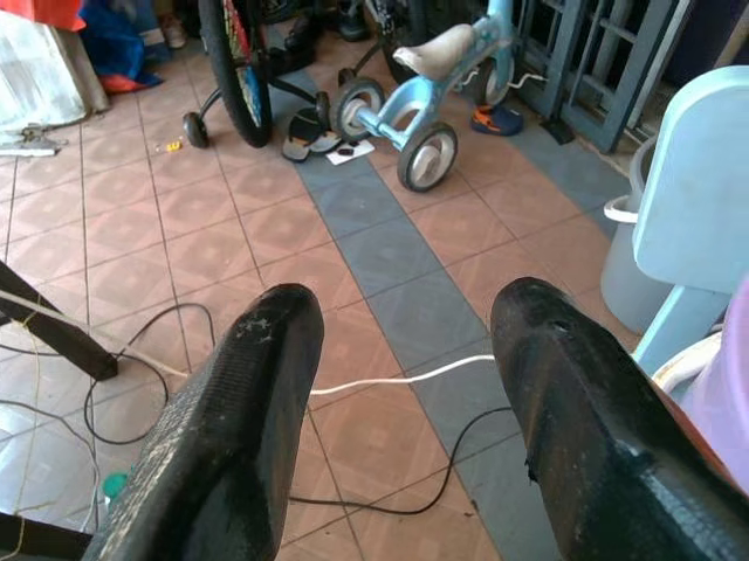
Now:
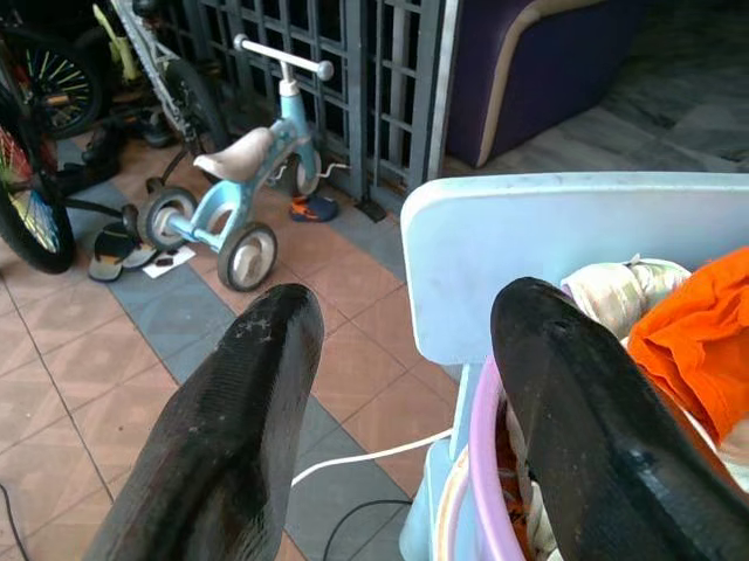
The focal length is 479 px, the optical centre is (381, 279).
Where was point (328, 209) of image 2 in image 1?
[512, 123]
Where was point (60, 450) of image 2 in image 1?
[248, 296]
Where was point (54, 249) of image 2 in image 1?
[257, 124]
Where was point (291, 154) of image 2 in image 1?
[486, 59]
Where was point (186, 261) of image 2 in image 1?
[365, 154]
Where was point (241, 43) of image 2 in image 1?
out of view
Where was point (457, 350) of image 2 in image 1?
[680, 267]
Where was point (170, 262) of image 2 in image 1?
[350, 153]
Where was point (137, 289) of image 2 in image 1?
[320, 173]
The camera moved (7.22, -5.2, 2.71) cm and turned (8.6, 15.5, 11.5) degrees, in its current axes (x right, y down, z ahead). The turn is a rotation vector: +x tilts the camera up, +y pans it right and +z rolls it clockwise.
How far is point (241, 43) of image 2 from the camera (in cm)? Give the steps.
In image 1: out of view, so can't triangulate
Depth by eye ≈ 123.5 cm
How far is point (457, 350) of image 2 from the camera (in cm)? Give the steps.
In image 1: (680, 267)
Lens distortion: small
Corrected for the turn = (680, 267) rotated by (-8.6, -15.5, -11.5) degrees = (523, 296)
Shift in x = 523 - 457 = 66 px
Pixels from centre = 523 - 381 = 142 px
Depth = (focal length · move right - pixels from centre · move ahead) / shift = (479 · 7.22 - 142 · 2.71) / 66 = (3458.38 - 384.82) / 66 = 3073.56 / 66 = 46.6 cm
